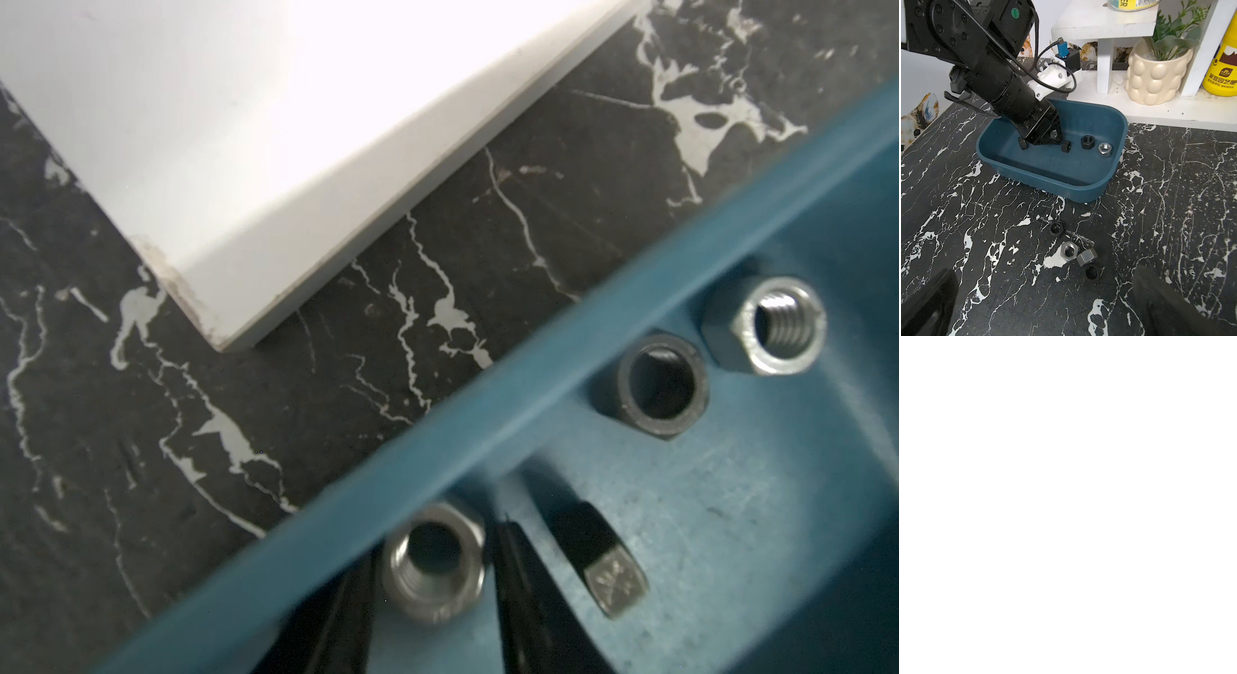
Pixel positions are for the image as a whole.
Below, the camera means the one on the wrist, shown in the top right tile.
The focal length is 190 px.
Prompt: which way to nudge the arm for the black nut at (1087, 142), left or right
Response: right

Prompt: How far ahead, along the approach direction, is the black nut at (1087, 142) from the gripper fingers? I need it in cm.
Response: about 29.1 centimeters

